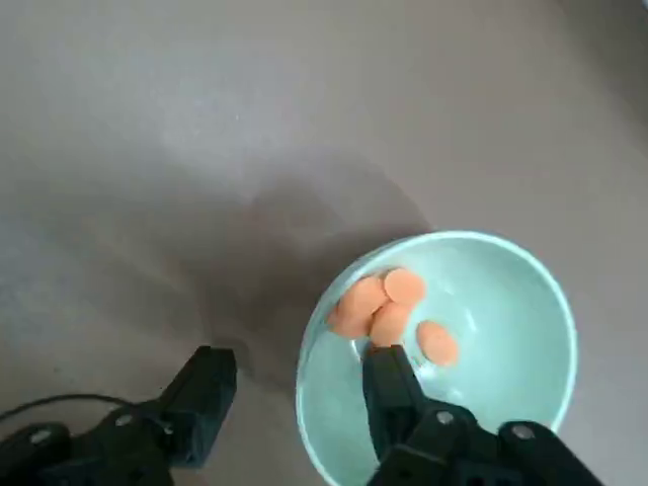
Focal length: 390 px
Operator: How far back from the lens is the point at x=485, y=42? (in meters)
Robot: Roughly 0.197 meters.
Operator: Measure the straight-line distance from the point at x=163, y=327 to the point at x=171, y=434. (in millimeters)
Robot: Roughly 88 millimeters.
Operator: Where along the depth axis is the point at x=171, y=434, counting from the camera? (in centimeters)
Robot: Roughly 10.3 centimeters.
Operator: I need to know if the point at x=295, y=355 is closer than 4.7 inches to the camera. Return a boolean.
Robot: False
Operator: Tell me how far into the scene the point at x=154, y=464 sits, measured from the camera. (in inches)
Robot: Roughly 3.3 inches.
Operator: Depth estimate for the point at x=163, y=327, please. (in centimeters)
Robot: Roughly 18.3 centimeters.
